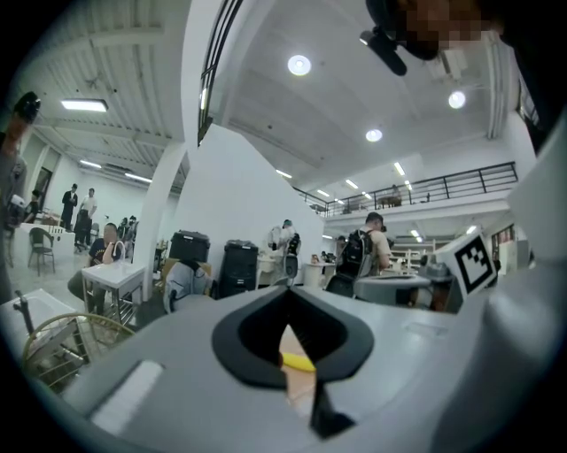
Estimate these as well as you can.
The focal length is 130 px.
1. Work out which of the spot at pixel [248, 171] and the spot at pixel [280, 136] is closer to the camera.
the spot at pixel [248, 171]
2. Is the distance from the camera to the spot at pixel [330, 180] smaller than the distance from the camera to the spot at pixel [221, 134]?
nope
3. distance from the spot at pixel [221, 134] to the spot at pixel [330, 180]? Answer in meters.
6.43 m
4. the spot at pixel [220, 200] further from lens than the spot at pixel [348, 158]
nope
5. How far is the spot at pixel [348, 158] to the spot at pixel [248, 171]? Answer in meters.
5.27 m
